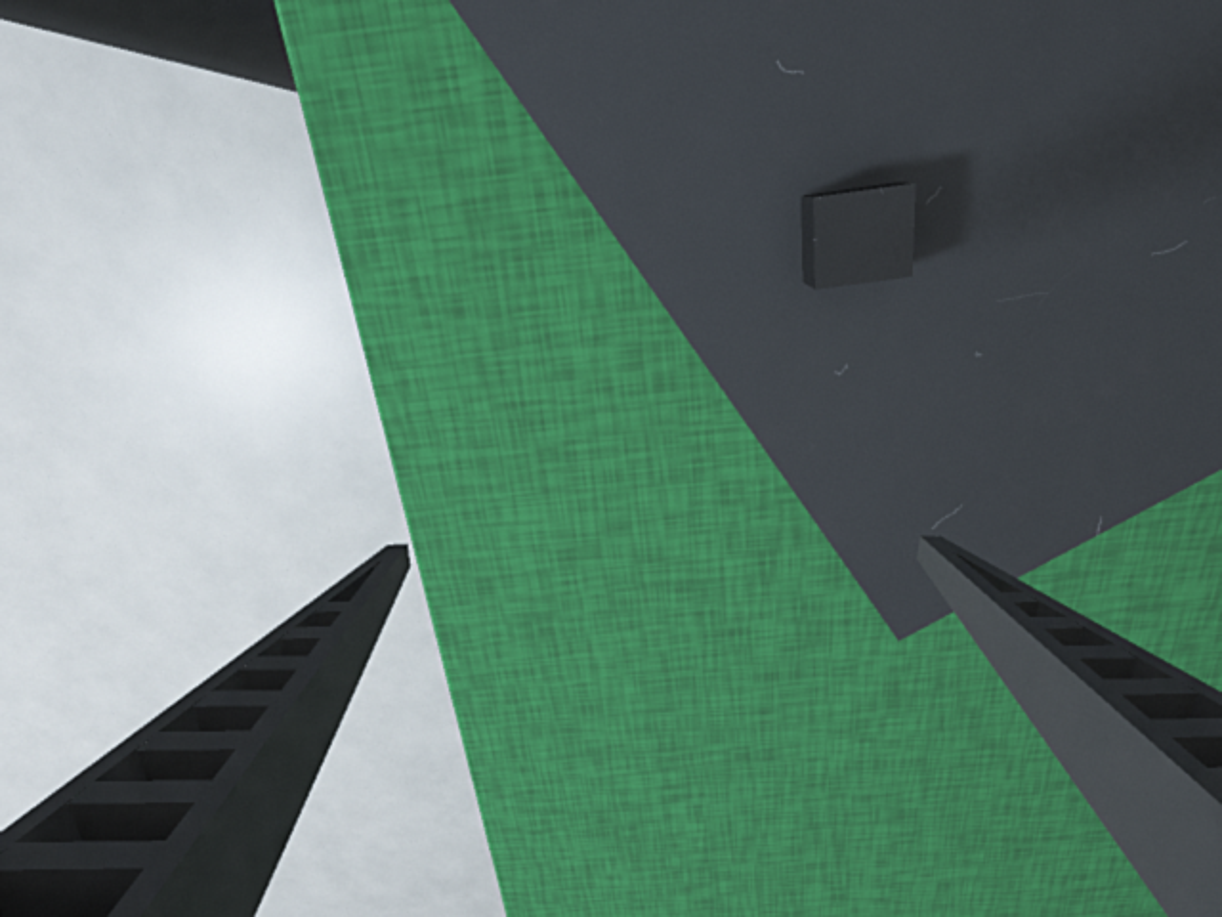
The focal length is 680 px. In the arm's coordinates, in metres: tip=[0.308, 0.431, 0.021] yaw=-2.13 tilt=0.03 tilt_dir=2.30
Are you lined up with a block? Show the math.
Block: at (858, 235)
Spot straight below the gripper: (644, 396)
Error right in the picture: about 0.063 m
Error up in the picture: about 0.054 m
Picture right, in the arm's axes = (cos(yaw), sin(yaw)) = (cos(-2.13), sin(-2.13)) = (-0.531, -0.848)
Picture up, in the arm's axes = (-sin(yaw), cos(yaw)) = (0.848, -0.531)
Move = error right * picture right + error up * picture up = 0.063 * (-0.531, -0.848) + 0.054 * (0.848, -0.531) = (0.012, -0.082) m
New position = tip + move = (0.308, 0.431) + (0.012, -0.082) = (0.320, 0.349) m
Length of the move = sqrt(0.012^2 + (-0.082)^2) = 0.083 m
Lined up (within 0.02 m)? 0.083 >= 0.02, so no
